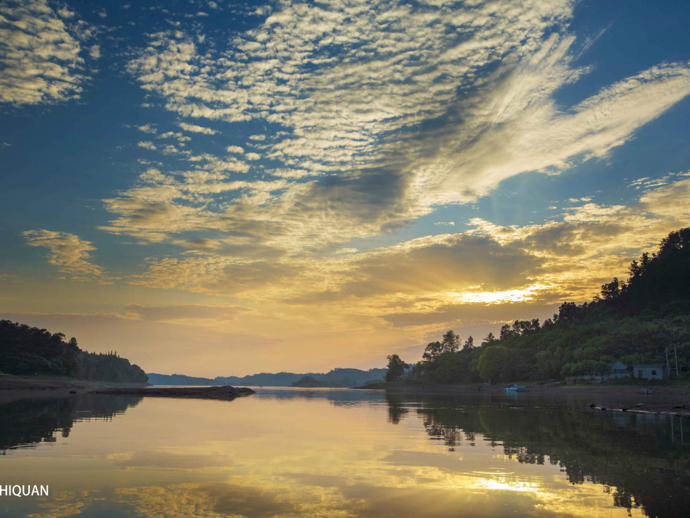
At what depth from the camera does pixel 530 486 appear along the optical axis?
12801 millimetres

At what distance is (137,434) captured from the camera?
24.1m

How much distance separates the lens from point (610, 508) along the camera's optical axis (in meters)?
10.8

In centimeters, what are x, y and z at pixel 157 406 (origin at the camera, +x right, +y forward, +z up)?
(-2060, 5012, -1640)

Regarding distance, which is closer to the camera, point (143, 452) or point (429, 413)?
point (143, 452)

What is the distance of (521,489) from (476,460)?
4295mm

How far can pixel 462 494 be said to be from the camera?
39.2 feet

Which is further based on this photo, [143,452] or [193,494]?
[143,452]

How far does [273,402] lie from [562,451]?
53.2m

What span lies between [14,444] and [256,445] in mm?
9815

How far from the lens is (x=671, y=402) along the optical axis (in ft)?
184

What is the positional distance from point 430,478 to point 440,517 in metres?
3.96

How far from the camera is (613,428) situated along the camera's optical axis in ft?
86.7

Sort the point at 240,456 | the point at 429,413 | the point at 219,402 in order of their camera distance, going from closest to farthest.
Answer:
the point at 240,456
the point at 429,413
the point at 219,402

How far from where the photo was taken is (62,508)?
10487 mm

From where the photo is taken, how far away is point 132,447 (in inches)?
764

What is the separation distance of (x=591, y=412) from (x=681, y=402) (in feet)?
82.2

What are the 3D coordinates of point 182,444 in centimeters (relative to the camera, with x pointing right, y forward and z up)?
(-747, 2091, -857)

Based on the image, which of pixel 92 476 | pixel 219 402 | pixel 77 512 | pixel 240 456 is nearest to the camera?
pixel 77 512

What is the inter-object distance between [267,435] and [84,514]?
1571 centimetres

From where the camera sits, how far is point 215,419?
34.5m

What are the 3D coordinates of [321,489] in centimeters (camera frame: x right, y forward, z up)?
(-65, 1267, -649)

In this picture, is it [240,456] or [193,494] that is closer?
[193,494]
